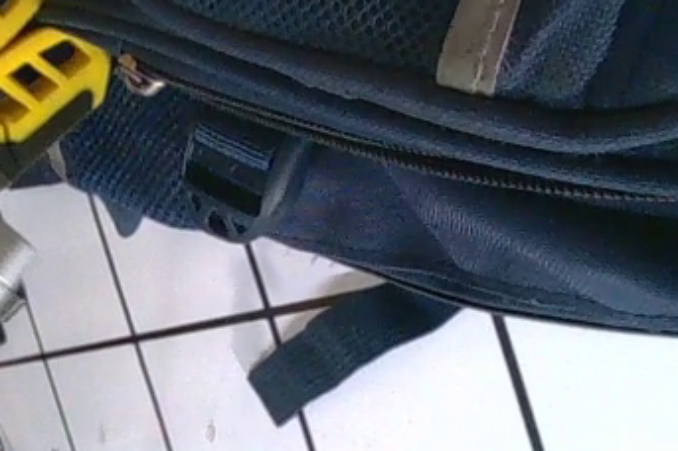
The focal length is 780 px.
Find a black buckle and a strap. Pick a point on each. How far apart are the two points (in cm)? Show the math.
Black buckle: pixel (238, 161), depth ≈ 19.5 cm
Strap: pixel (366, 323), depth ≈ 27.2 cm
Gap across the image ≈ 6.4 cm
Depth gap = 27.2 - 19.5 = 7.7 cm
Distance = √(gap across the image² + depth gap²) = √(6.4² + 7.7²) = 10.0 cm
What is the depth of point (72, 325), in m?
0.423
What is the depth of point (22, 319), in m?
0.461
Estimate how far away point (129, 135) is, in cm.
21.9
